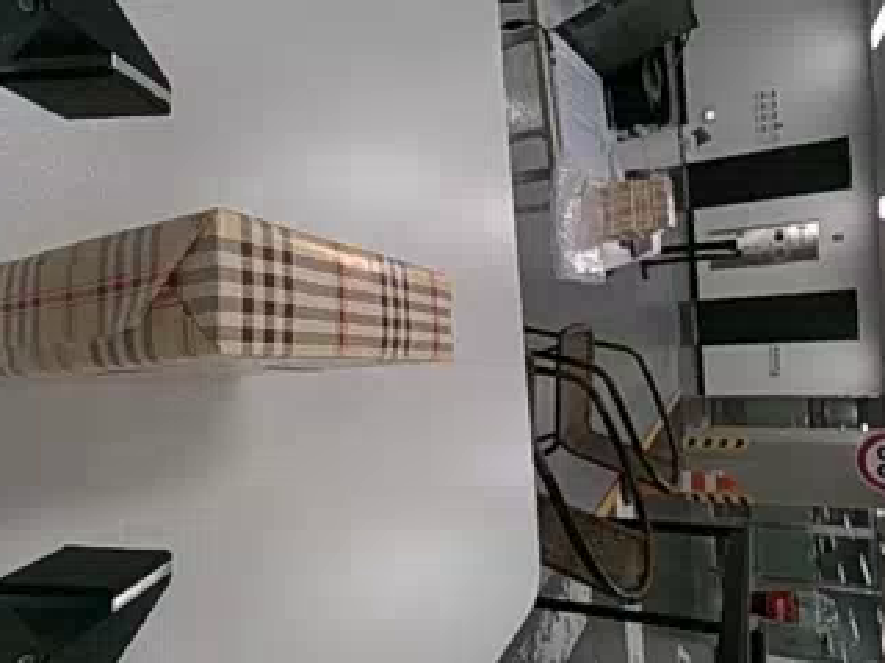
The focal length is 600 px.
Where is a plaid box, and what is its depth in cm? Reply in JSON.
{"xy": [211, 283], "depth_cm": 11.7}
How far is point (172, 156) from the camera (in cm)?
23.4
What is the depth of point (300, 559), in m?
0.287
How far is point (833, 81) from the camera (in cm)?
718.9
